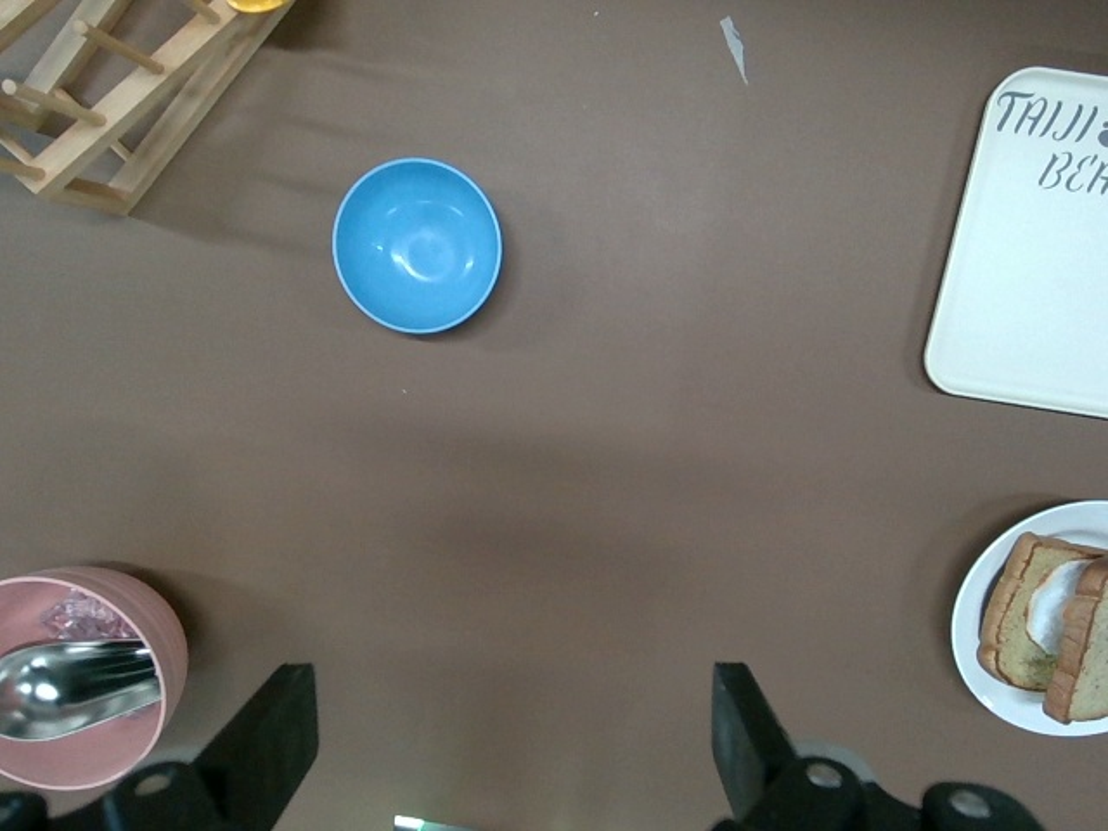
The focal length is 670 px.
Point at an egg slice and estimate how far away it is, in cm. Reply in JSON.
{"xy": [1048, 601], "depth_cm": 56.8}
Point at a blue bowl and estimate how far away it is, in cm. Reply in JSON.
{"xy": [418, 246], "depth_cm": 56.2}
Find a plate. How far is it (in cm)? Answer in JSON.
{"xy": [1079, 523], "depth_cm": 56.9}
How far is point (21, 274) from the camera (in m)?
0.592
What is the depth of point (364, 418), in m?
0.603
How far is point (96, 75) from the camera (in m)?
0.560
